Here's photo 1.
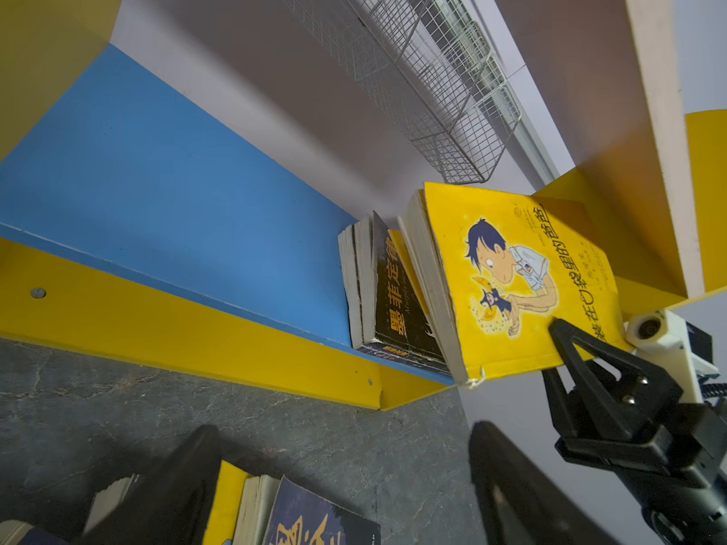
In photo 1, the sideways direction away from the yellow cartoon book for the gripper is left.
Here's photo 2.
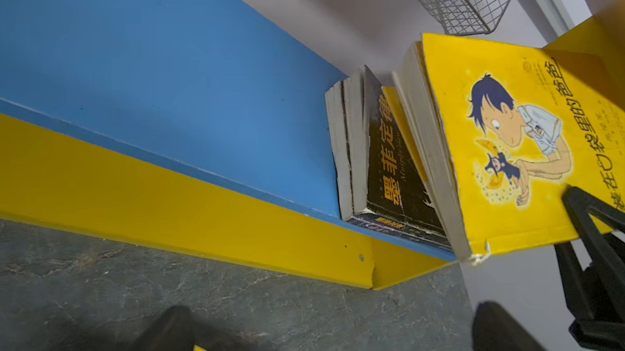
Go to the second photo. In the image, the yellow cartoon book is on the right.
